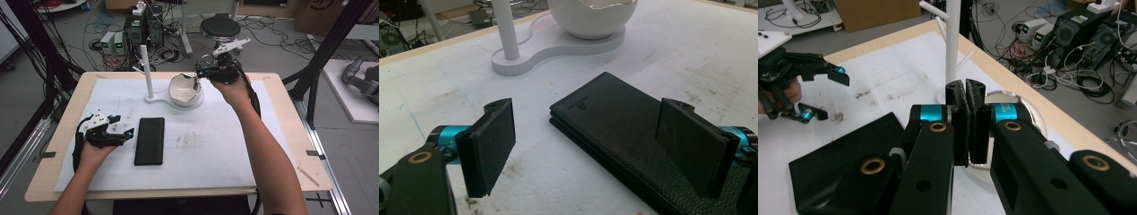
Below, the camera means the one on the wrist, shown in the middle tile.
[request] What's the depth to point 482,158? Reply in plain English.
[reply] Roughly 71 millimetres from the viewpoint.
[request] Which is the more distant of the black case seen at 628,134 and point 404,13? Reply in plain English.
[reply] Looks like point 404,13.
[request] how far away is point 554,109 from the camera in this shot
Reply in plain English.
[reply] Roughly 191 millimetres.
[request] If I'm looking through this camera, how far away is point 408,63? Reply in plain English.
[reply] About 283 millimetres.
